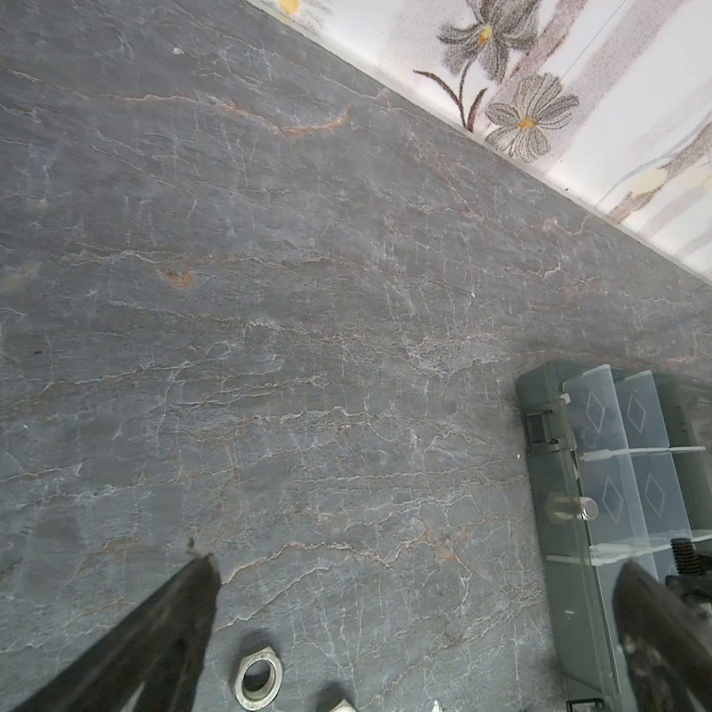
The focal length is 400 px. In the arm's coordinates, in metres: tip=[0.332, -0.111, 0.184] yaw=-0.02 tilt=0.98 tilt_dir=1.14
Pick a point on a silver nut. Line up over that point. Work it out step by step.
Silver nut: at (272, 661)
Where the gripper would land: (260, 550)
Gap right in the image ≈ 0.010 m
Gap up in the image ≈ -0.050 m
Image right, in the arm's axes = (cos(yaw), sin(yaw)) = (cos(-0.02), sin(-0.02)) = (1.000, -0.020)
Image up, in the arm's axes = (-sin(yaw), cos(yaw)) = (0.020, 1.000)
Move = gap right × image right + gap up × image up = 0.010 × (1.000, -0.020) + (-0.050) × (0.020, 1.000) = (0.009, -0.050) m
Goal = tip + move = (0.332, -0.111) + (0.009, -0.050) = (0.341, -0.161) m
Distance to move = √(0.009² + (-0.050)²) = 0.051 m
Lined up before the move (within 0.02 m)? 0.051 ≥ 0.02, so no
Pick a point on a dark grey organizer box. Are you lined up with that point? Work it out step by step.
Dark grey organizer box: at (660, 485)
Where the gripper would land: (260, 550)
Gap right in the image ≈ 0.336 m
Gap up in the image ≈ 0.043 m
Image right, in the arm's axes = (cos(yaw), sin(yaw)) = (cos(-0.02), sin(-0.02)) = (1.000, -0.020)
Image up, in the arm's axes = (-sin(yaw), cos(yaw)) = (0.020, 1.000)
Move = gap right × image right + gap up × image up = 0.336 × (1.000, -0.020) + 0.043 × (0.020, 1.000) = (0.337, 0.036) m
Goal = tip + move = (0.332, -0.111) + (0.337, 0.036) = (0.669, -0.075) m
Distance to move = √(0.337² + 0.036²) = 0.339 m
Lined up (within 0.02 m)? 0.339 ≥ 0.02, so no
